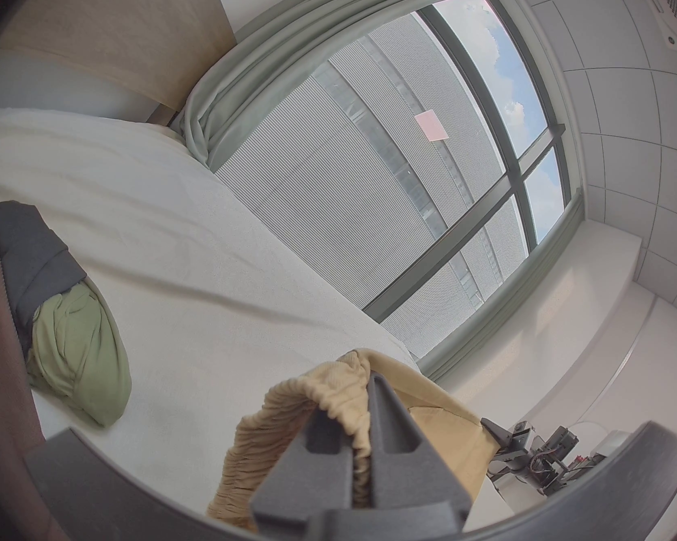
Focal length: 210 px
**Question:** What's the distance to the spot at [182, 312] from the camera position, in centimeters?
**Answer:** About 27.9 cm from the camera.

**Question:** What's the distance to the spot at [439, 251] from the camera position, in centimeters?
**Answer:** About 135.8 cm from the camera.

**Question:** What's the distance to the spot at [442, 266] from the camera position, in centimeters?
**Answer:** About 135.2 cm from the camera.

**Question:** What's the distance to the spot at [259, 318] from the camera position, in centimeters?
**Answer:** About 43.4 cm from the camera.

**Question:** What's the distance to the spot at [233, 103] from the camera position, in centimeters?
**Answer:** About 67.4 cm from the camera.

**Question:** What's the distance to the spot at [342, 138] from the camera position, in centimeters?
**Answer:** About 97.4 cm from the camera.

